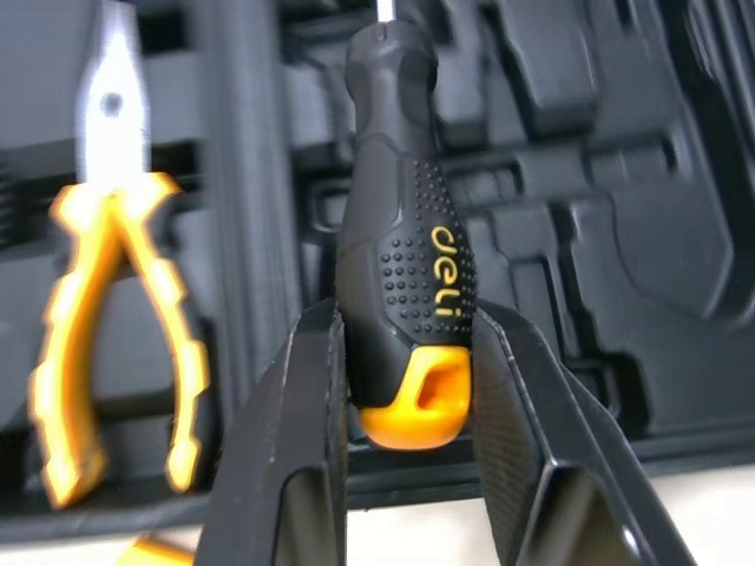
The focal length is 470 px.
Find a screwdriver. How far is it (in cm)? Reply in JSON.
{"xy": [405, 268], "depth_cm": 8.7}
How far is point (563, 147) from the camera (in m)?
0.145
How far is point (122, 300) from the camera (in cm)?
14.2
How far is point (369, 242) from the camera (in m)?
0.091
